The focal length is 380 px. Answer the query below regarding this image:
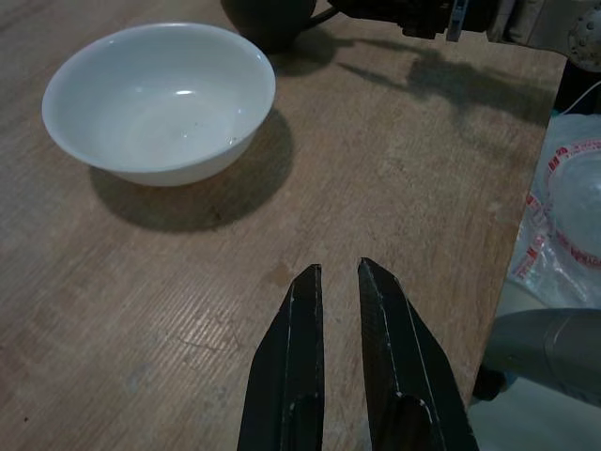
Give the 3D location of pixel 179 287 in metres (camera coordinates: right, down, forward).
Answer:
(-0.071, 0.036, 0.218)

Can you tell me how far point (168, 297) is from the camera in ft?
0.704

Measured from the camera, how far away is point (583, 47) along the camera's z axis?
26.4cm

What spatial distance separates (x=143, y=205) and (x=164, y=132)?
2.53 inches

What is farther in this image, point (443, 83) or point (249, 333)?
point (443, 83)

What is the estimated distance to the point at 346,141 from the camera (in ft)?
0.954

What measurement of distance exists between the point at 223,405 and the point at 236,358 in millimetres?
23

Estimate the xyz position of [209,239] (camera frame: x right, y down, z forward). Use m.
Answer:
(-0.059, 0.009, 0.238)

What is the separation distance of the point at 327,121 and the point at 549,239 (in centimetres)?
87.5

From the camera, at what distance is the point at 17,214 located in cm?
24.5

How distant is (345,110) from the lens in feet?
1.020

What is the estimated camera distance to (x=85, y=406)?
0.182m

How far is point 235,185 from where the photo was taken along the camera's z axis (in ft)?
0.864

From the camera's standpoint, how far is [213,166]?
0.243 metres

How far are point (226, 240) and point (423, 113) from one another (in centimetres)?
19.2

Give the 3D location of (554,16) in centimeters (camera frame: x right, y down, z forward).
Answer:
(17.1, -14.3, 26.1)

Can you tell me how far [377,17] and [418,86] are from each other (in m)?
0.067

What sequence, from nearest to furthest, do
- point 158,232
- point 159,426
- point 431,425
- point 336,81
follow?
point 431,425 < point 159,426 < point 158,232 < point 336,81

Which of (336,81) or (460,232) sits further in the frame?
(336,81)

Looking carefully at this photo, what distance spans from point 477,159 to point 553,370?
30.4cm

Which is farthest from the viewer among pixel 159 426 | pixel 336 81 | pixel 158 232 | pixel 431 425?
pixel 336 81

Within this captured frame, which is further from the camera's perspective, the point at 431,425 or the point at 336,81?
the point at 336,81

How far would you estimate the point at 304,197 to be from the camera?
0.258 meters
